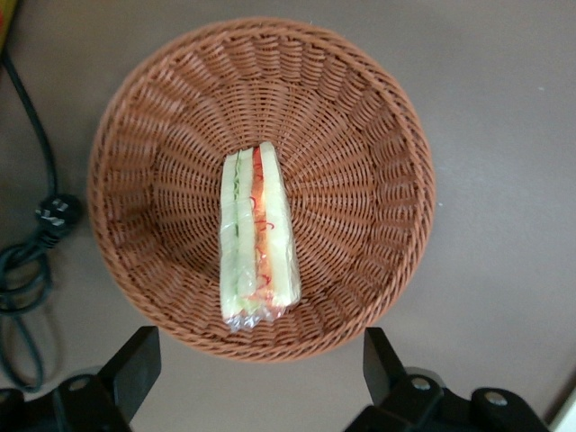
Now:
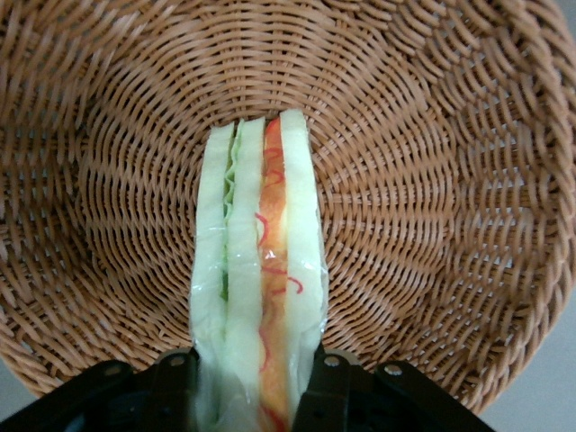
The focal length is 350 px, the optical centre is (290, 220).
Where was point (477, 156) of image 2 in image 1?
[378, 151]
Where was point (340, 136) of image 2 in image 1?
[299, 150]
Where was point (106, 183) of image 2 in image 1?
[170, 195]
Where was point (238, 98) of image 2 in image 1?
[241, 137]
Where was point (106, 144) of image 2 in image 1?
[169, 172]
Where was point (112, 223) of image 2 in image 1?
[175, 218]
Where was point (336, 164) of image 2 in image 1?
[299, 166]
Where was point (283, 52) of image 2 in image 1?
[262, 109]
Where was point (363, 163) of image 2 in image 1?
[314, 163]
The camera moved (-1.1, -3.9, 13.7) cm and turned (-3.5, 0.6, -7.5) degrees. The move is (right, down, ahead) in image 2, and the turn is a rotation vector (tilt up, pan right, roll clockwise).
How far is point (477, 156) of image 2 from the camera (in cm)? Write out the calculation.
Same point in image 1: (378, 151)
Lens distortion: small
Without the rotation = (378, 151) rotated by (3.5, -0.6, 7.5) degrees = (385, 141)
Parallax in x = 385 − 477 = -92 px
Pixels from centre = 385 − 290 = 95 px
Depth = (focal length × move right − pixels from centre × move ahead) / parallax = (350 × (-1.1) − 95 × 13.7) / (-92) = (-385 − 1301.5) / (-92) = -1686.5 / (-92) = 18.3 cm
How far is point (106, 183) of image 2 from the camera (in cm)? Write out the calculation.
Same point in image 1: (170, 195)
Lens distortion: small
Without the rotation = (170, 195) rotated by (3.5, -0.6, 7.5) degrees = (171, 157)
Parallax in x = 171 − 106 = 65 px
Pixels from centre = 171 − 290 = -119 px
Depth = (focal length × move right − pixels from centre × move ahead) / parallax = (350 × (-1.1) − (-119) × 13.7) / 65 = (-385 − (-1630.3)) / 65 = 1245.3 / 65 = 19.2 cm
